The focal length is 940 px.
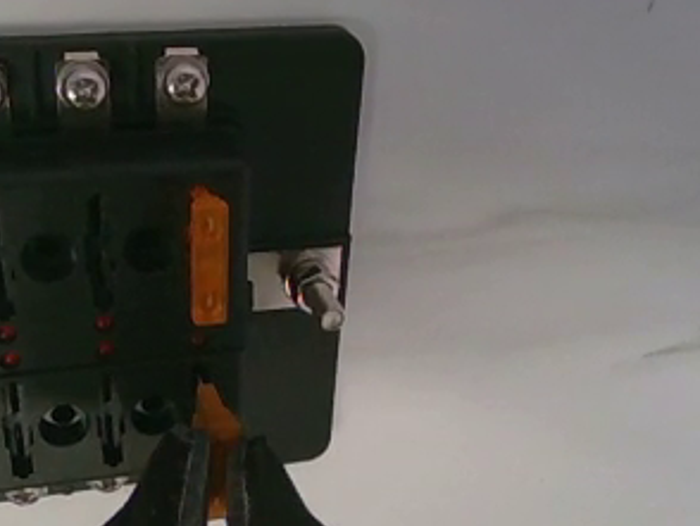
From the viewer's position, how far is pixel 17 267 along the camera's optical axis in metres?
0.133

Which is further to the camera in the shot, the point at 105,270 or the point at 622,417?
the point at 622,417

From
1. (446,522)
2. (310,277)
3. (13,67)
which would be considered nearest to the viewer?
(13,67)

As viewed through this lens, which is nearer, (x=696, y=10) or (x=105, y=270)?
(x=105, y=270)

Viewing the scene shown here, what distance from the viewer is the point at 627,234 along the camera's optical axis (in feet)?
0.644

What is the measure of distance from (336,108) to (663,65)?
6.4cm

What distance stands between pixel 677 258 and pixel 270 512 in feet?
0.422

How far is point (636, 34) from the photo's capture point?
176mm

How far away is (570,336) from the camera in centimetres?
20.3

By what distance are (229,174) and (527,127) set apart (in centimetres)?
6.3

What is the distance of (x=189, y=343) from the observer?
0.148 m

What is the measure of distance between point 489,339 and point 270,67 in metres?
0.077

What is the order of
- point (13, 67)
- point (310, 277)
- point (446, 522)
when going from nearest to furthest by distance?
point (13, 67) < point (310, 277) < point (446, 522)

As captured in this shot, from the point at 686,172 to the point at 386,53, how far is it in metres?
0.070

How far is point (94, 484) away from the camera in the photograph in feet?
0.511

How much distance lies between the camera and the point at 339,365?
0.612 ft

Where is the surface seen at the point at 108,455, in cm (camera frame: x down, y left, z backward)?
(3.3, 4.1, -15.4)

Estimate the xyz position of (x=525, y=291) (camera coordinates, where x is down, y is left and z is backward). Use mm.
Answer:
(6, -35, -194)

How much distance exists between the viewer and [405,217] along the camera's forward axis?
17.7cm

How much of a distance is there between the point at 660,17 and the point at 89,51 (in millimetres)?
101

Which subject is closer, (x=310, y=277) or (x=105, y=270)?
(x=105, y=270)

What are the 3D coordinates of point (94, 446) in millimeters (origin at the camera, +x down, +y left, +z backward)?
(31, 43, -151)

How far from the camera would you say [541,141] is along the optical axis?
7.06 inches
